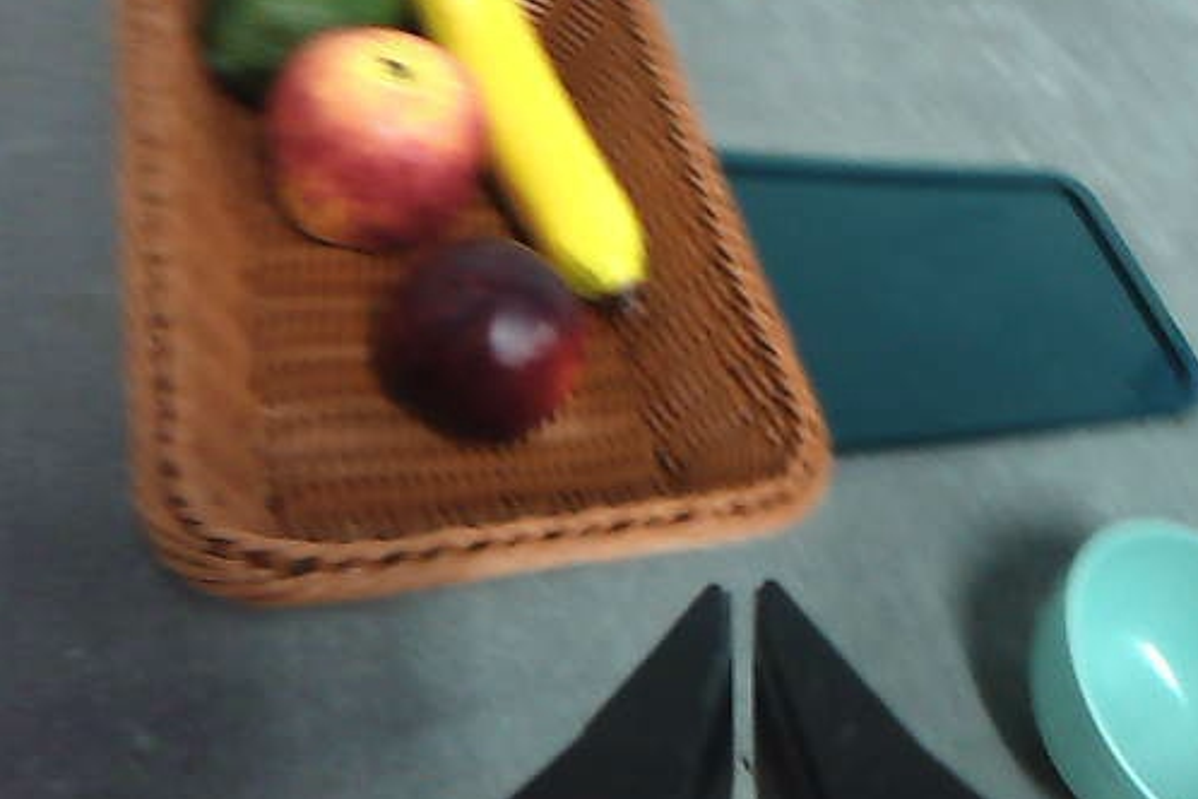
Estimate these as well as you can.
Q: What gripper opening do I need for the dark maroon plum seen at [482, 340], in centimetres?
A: 6 cm
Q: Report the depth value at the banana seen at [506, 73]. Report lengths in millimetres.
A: 404 mm
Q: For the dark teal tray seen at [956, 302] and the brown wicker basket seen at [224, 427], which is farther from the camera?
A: The dark teal tray
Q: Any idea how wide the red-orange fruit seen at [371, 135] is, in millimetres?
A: 68 mm
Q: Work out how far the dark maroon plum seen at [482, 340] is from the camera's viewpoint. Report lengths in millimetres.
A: 324 mm
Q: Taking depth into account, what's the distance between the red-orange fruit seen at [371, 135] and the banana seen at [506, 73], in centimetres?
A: 8 cm
